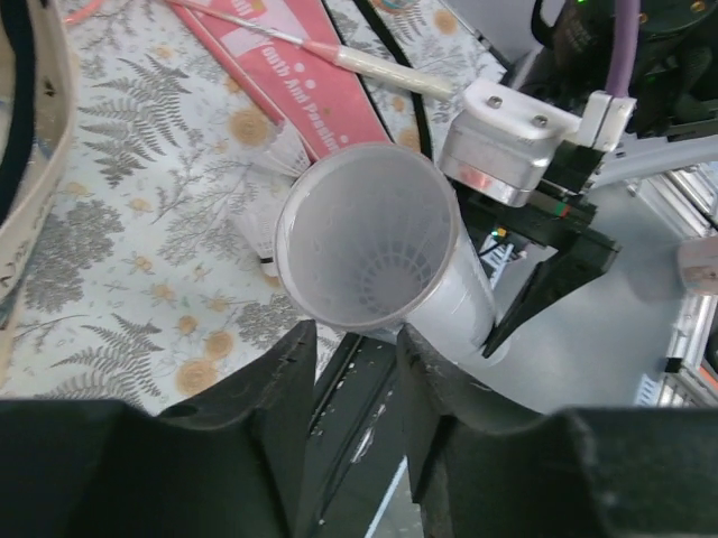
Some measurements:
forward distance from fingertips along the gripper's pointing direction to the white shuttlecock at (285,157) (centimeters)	32.8
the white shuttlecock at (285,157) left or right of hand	left
